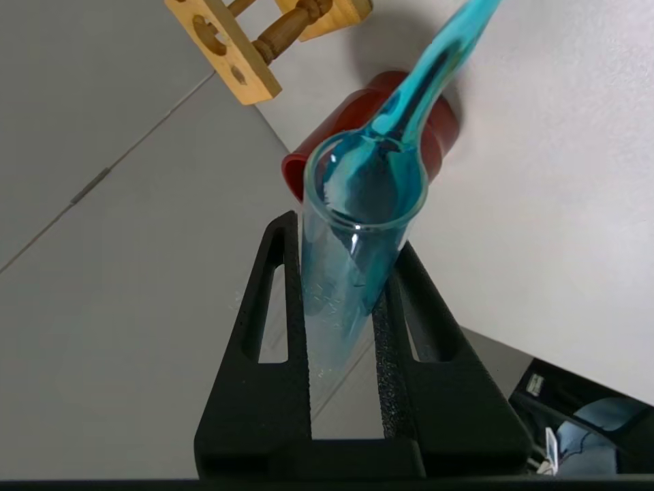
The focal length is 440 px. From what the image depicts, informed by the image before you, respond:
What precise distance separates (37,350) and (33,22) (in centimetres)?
28.1

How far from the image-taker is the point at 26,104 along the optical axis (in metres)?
0.339

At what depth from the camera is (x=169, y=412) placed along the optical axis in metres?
0.475

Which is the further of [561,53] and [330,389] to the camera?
[330,389]

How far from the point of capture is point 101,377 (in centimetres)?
42.3

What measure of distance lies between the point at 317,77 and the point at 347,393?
1.491 feet

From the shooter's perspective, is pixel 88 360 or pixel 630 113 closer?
pixel 630 113

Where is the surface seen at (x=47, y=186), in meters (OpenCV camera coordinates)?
(-0.241, -0.051, 0.360)

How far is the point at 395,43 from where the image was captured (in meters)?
0.267

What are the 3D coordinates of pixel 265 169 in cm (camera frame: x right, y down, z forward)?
(-6.9, -8.4, 48.2)

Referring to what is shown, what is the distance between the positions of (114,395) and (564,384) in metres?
1.032

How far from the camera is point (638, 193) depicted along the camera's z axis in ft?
0.788

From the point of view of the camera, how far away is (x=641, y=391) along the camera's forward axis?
0.397m

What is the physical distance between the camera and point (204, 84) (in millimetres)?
421

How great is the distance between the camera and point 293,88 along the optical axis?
0.382m

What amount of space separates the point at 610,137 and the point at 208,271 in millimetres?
370

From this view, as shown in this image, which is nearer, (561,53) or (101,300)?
(561,53)
